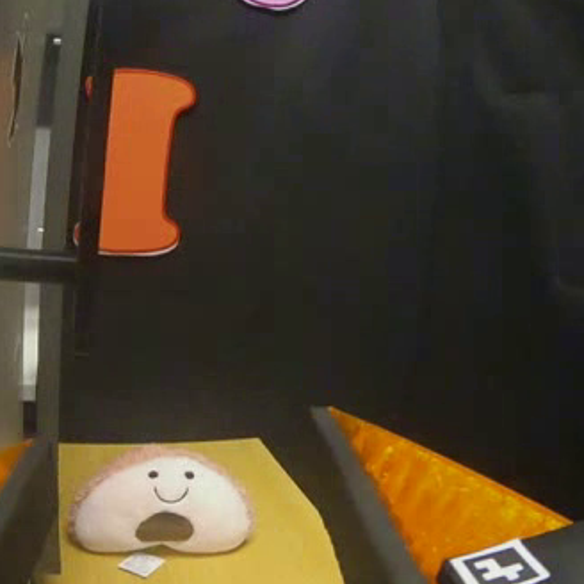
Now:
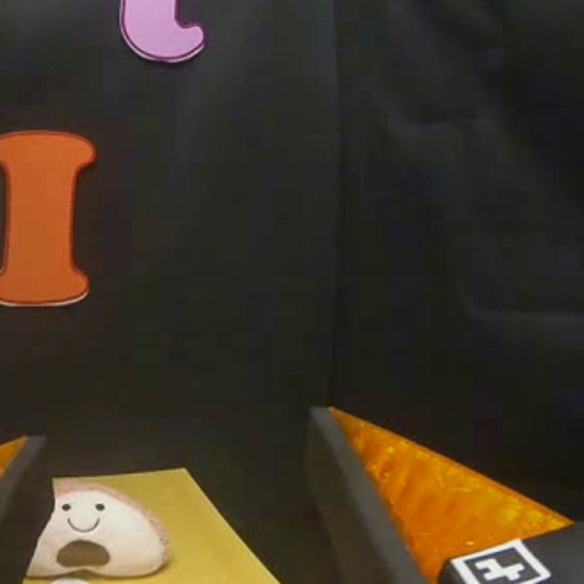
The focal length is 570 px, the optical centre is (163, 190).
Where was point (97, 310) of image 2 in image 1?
[187, 264]
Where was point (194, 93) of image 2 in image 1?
[296, 43]
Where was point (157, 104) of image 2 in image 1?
[259, 51]
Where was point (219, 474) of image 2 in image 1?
[296, 446]
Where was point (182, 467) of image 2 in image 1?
[258, 437]
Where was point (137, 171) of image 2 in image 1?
[235, 119]
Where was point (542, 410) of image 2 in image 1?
out of view
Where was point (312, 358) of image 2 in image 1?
[394, 329]
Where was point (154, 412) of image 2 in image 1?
[232, 377]
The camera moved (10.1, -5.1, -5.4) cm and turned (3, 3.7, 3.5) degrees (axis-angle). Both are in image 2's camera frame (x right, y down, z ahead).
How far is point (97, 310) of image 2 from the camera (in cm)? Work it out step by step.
Same point in image 1: (187, 264)
Lens distortion: too large to triangulate
Estimated depth: about 96.5 cm
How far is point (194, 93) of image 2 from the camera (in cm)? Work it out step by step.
Same point in image 1: (296, 43)
Lens distortion: too large to triangulate
Estimated depth: about 104.7 cm
